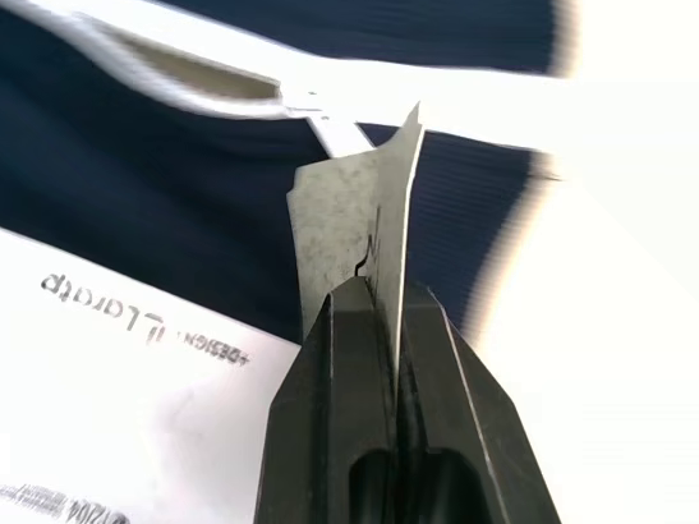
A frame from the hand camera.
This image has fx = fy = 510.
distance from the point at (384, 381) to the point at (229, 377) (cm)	4.6
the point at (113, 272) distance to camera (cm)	9.4
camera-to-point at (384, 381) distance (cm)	6.3
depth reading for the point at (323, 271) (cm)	10.3
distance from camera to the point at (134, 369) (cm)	10.1
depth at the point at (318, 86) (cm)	12.0
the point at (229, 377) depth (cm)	9.9
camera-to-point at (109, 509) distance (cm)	9.4
